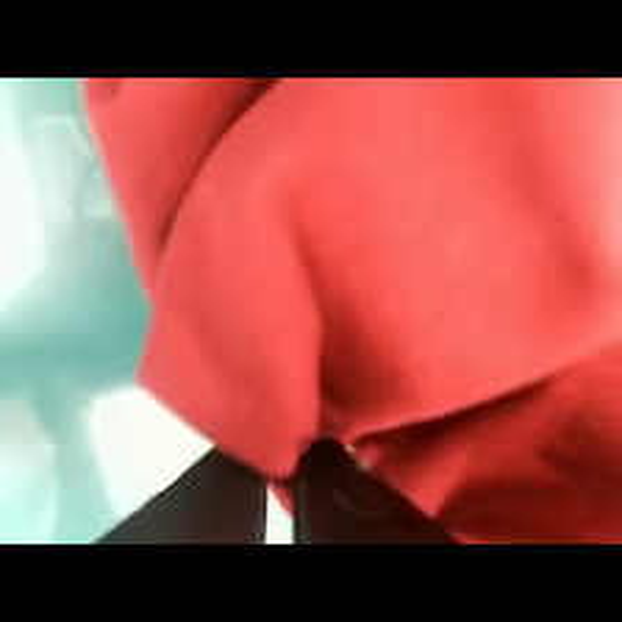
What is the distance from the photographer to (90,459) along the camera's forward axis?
0.179m

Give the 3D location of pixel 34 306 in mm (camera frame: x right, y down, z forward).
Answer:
(-62, -4, 162)

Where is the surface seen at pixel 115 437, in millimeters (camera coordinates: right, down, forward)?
(-47, 31, 179)

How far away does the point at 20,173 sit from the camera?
15.0cm

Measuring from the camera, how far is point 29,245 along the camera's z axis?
156mm

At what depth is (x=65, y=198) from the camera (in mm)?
155

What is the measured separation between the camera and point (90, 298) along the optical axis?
16.4 centimetres

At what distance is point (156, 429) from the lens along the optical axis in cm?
18.1

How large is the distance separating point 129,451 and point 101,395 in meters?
0.019

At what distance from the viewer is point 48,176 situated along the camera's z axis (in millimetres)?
152

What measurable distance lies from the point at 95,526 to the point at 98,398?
4.0 centimetres

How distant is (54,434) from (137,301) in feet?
0.139

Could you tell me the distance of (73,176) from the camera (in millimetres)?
153

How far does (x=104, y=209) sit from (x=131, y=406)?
0.174 feet

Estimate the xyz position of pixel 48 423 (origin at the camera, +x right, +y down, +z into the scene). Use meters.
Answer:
(-0.063, 0.026, 0.173)

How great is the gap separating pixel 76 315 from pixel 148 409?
0.106 ft

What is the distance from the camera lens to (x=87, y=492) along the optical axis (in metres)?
0.183
